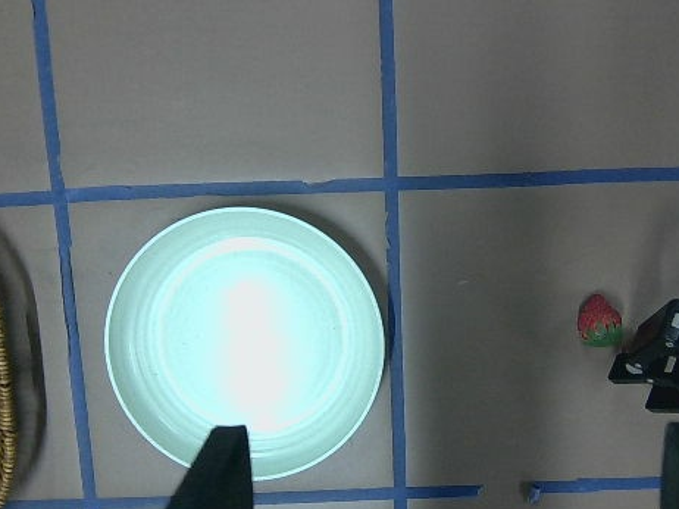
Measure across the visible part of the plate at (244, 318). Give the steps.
Actual span ≈ 19.8 cm
Edges: (107, 314), (382, 368)
Span in pixels = sqrt((382 - 107)^2 + (368 - 314)^2) = 280 px
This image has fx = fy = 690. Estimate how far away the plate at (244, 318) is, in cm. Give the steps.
Depth = focal length * actual span / span in pixels = 690 * 19.8 / 280 = 48.8 cm
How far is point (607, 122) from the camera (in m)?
0.488
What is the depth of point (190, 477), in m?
0.122
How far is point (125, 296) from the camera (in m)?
0.484
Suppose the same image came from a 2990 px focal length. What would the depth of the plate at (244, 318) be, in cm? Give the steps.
Depth = focal length * actual span / span in pixels = 2990 * 19.8 / 280 = 211.4 cm
